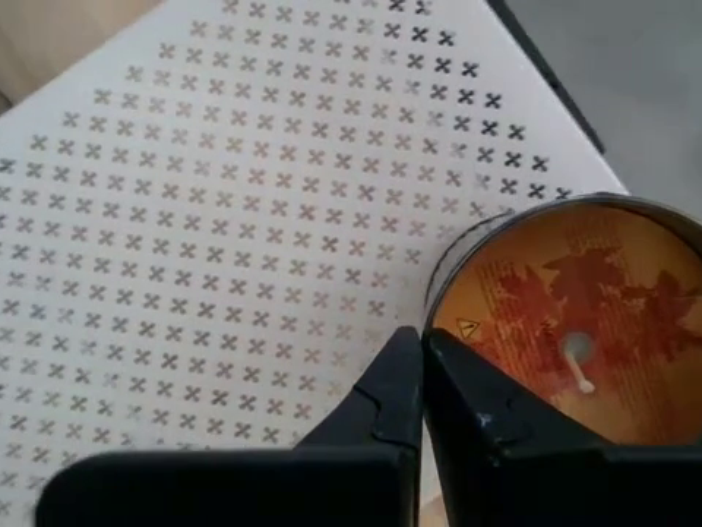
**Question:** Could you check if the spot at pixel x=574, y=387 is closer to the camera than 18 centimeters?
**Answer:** Yes

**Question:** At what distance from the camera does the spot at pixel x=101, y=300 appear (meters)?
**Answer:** 0.196 meters

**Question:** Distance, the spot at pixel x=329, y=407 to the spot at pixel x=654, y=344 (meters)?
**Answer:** 0.116 meters

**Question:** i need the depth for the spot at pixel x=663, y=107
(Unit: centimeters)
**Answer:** 85.0 centimeters

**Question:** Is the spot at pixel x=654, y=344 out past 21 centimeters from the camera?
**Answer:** No

